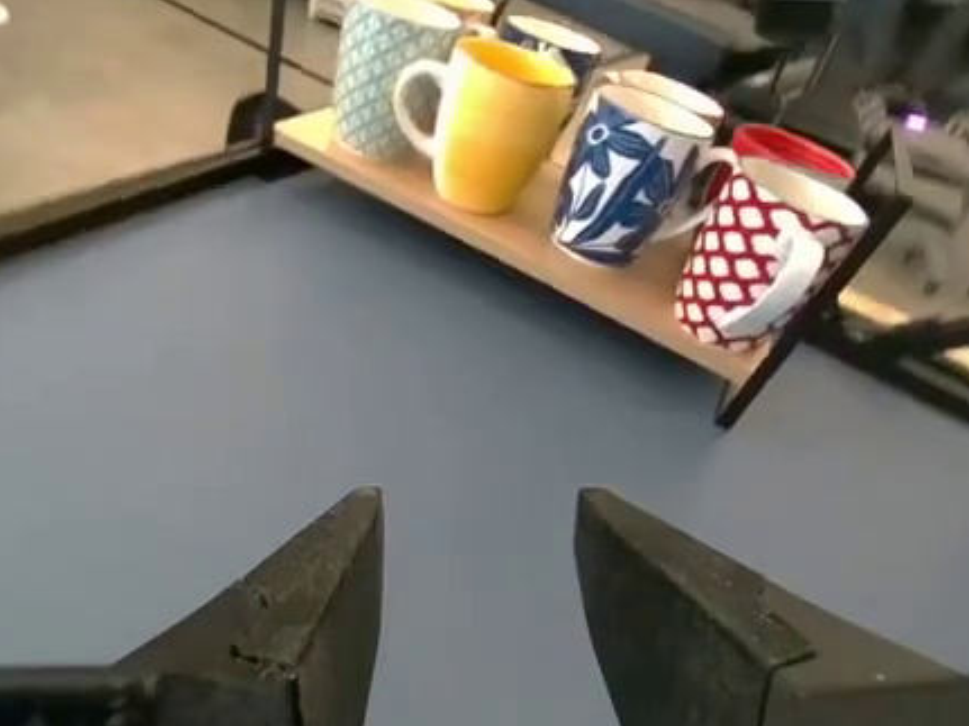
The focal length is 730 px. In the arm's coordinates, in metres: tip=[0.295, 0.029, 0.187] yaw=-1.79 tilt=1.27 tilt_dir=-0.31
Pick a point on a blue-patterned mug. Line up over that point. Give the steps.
Blue-patterned mug: pixel (623, 171)
Going straight down, the gripper lands: below the picture
Error right in the picture ≈ 0.143 m
Error up in the picture ≈ 0.384 m
Picture right, in the arm's axes = (cos(yaw), sin(yaw)) = (cos(-1.79), sin(-1.79)) = (-0.217, -0.976)
Picture up, in the arm's axes = (-sin(yaw), cos(yaw)) = (0.976, -0.217)
Move = error right * picture right + error up * picture up = 0.143 * (-0.217, -0.976) + 0.384 * (0.976, -0.217) = (0.344, -0.223) m
Goal = tip + move = (0.295, 0.029) + (0.344, -0.223) = (0.639, -0.194) m
Distance to move = sqrt(0.344^2 + (-0.223)^2) = 0.410 m
Lined up already (within 0.02 m)? 0.410 >= 0.02, so no
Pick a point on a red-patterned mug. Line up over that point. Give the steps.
Red-patterned mug: pixel (743, 255)
Going straight down, the gripper lands: below the picture
Error right in the picture ≈ 0.207 m
Error up in the picture ≈ 0.313 m
Picture right, in the arm's axes = (cos(yaw), sin(yaw)) = (cos(-1.79), sin(-1.79)) = (-0.217, -0.976)
Picture up, in the arm's axes = (-sin(yaw), cos(yaw)) = (0.976, -0.217)
Move = error right * picture right + error up * picture up = 0.207 * (-0.217, -0.976) + 0.313 * (0.976, -0.217) = (0.261, -0.270) m
Goal = tip + move = (0.295, 0.029) + (0.261, -0.270) = (0.556, -0.241) m
Distance to move = sqrt(0.261^2 + (-0.270)^2) = 0.376 m
Lined up already (within 0.02 m)? 0.376 >= 0.02, so no
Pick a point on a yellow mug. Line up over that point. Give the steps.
Yellow mug: pixel (502, 118)
Going straight down, the gripper lands: below the picture
Error right in the picture ≈ 0.063 m
Error up in the picture ≈ 0.417 m
Picture right, in the arm's axes = (cos(yaw), sin(yaw)) = (cos(-1.79), sin(-1.79)) = (-0.217, -0.976)
Picture up, in the arm's axes = (-sin(yaw), cos(yaw)) = (0.976, -0.217)
Move = error right * picture right + error up * picture up = 0.063 * (-0.217, -0.976) + 0.417 * (0.976, -0.217) = (0.393, -0.152) m
Goal = tip + move = (0.295, 0.029) + (0.393, -0.152) = (0.688, -0.123) m
Distance to move = sqrt(0.393^2 + (-0.152)^2) = 0.421 m
Lined up already (within 0.02 m)? 0.421 >= 0.02, so no
